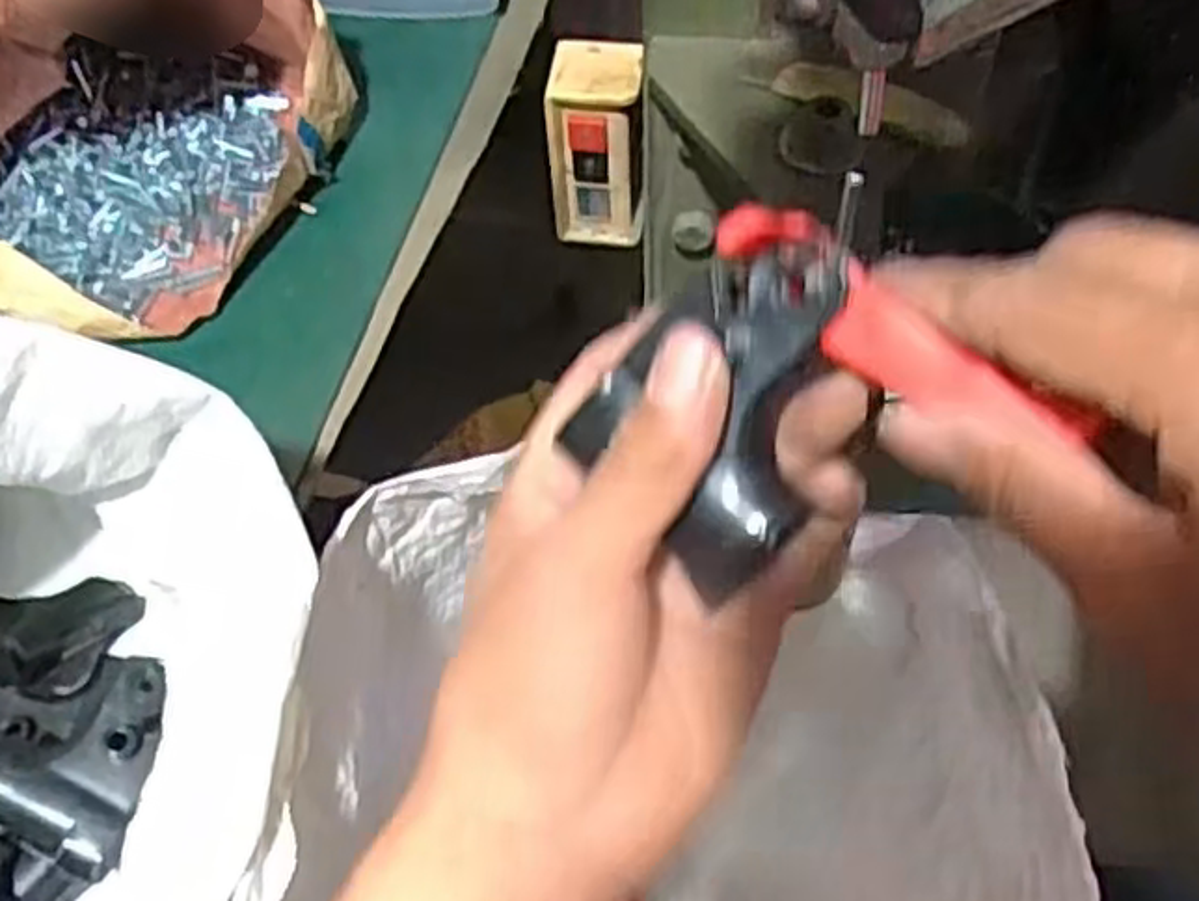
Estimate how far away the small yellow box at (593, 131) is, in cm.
63.6
